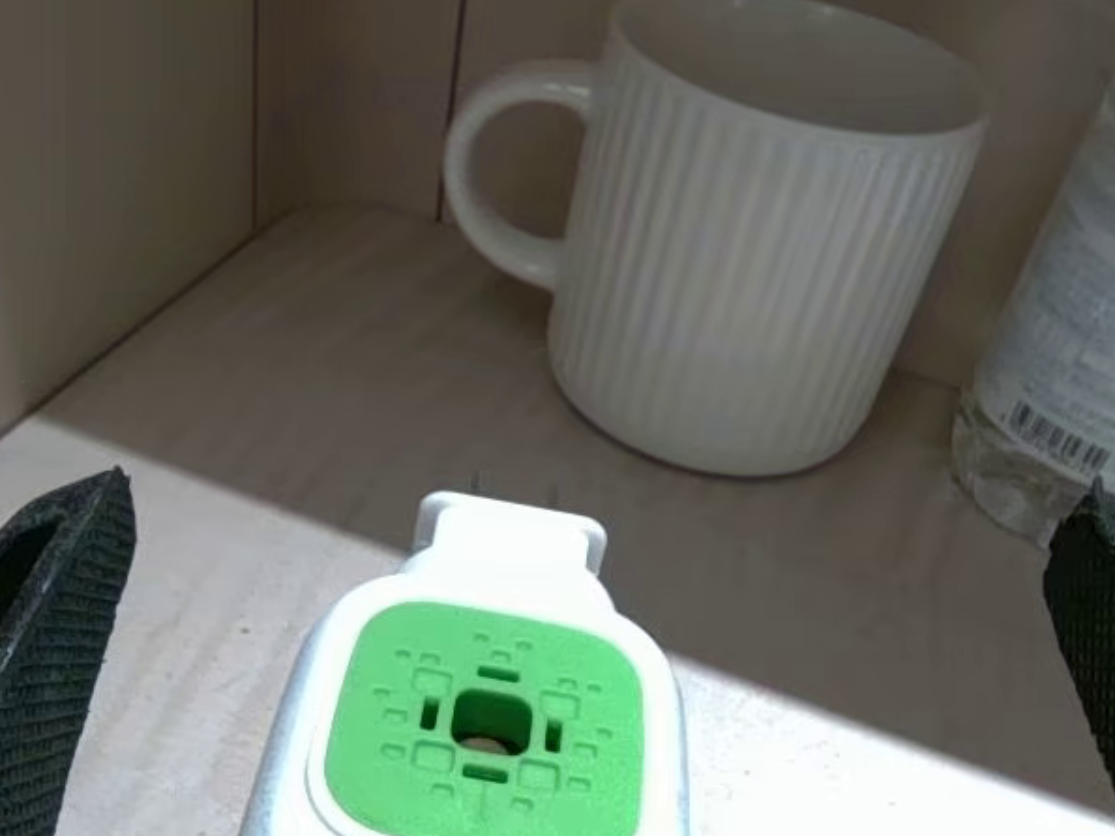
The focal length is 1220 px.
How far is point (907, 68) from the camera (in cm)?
29.7
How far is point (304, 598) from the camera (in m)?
0.257
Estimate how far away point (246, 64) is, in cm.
32.8
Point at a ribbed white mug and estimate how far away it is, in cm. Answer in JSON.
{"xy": [748, 177], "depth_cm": 25.6}
